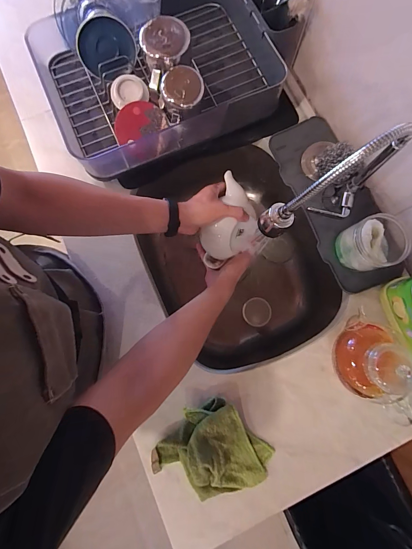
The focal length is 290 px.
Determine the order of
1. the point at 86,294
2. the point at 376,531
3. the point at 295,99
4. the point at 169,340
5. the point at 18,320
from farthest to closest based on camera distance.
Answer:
the point at 376,531 → the point at 295,99 → the point at 86,294 → the point at 169,340 → the point at 18,320

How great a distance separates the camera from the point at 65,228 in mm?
428

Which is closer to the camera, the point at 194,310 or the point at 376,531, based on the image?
the point at 194,310

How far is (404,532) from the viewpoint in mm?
861

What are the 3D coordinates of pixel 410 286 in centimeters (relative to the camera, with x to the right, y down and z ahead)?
(32.7, 1.3, 45.8)

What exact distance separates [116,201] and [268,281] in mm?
471

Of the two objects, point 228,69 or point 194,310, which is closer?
point 194,310

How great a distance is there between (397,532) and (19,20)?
1.64 m

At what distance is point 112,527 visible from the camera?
1338 mm

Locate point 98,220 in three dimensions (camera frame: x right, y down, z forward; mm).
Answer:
(-160, -86, 434)

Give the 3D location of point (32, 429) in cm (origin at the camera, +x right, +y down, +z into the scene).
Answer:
(-13.3, 11.6, 23.8)

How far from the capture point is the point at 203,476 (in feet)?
1.56

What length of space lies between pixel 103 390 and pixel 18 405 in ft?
0.40

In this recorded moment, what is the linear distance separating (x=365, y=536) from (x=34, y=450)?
42.21 inches

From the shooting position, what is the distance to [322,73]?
532 millimetres

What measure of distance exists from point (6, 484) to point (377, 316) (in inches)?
21.89

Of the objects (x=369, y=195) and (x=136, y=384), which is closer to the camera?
(x=136, y=384)

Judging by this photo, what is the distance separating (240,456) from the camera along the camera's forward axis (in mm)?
512

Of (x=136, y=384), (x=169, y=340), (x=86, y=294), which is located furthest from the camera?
(x=86, y=294)

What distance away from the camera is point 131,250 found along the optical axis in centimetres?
57.8

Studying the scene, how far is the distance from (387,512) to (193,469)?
0.80m

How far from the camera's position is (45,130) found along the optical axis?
0.61m

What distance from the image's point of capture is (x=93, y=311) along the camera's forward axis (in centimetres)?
47.2
